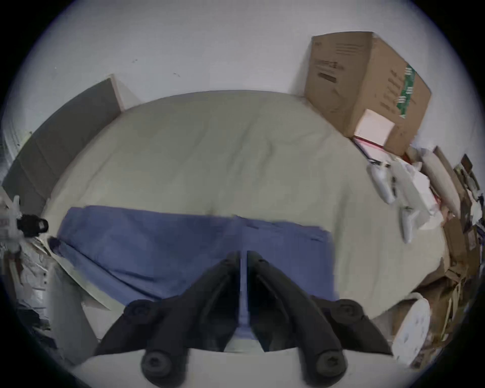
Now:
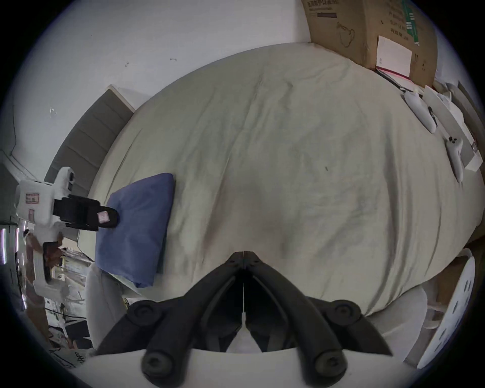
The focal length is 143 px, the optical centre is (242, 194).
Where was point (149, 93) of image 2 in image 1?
[142, 97]
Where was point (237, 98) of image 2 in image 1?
[223, 147]
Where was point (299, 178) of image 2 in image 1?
[260, 238]
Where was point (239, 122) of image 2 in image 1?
[221, 174]
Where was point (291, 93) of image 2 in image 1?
[270, 156]
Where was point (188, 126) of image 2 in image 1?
[173, 159]
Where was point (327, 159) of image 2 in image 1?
[284, 225]
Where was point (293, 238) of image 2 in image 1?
hidden
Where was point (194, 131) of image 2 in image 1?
[179, 168]
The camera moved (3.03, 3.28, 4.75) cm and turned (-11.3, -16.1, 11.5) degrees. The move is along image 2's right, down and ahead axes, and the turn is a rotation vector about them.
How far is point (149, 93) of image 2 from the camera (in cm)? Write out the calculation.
Match in image 1: (142, 97)
Lens distortion: too large to triangulate
Depth by eye ≈ 81.3 cm
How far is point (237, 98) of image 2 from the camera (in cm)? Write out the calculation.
Match in image 1: (223, 147)
Lens distortion: too large to triangulate
Depth by eye ≈ 28.6 cm
